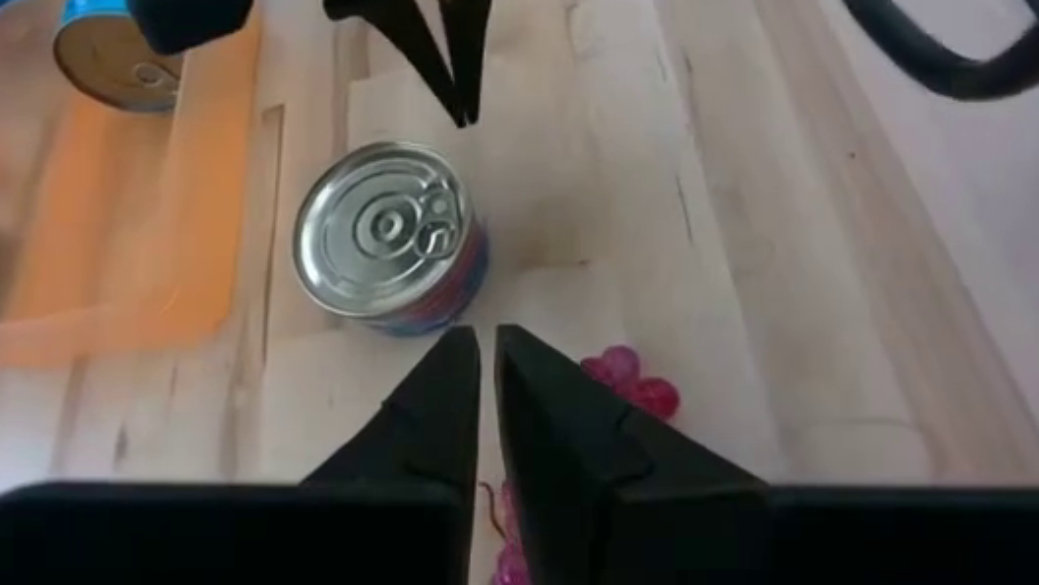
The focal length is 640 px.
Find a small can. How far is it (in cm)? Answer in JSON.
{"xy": [390, 241], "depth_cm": 27.8}
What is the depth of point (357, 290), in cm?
27.3
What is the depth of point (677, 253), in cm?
27.2
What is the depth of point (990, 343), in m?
0.221
